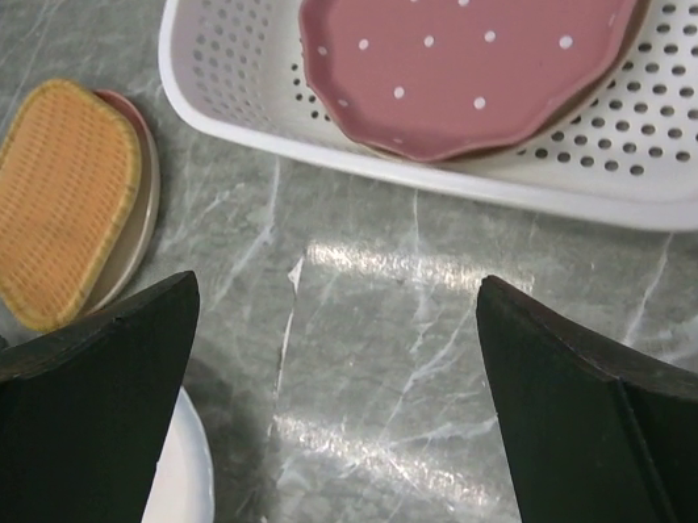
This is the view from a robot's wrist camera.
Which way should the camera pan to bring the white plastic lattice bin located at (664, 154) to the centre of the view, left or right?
right
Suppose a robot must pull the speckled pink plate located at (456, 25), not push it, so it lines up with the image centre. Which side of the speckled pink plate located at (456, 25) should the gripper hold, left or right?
left
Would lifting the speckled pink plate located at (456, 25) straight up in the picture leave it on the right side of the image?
yes
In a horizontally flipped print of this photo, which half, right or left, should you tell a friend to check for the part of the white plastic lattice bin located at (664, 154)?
left
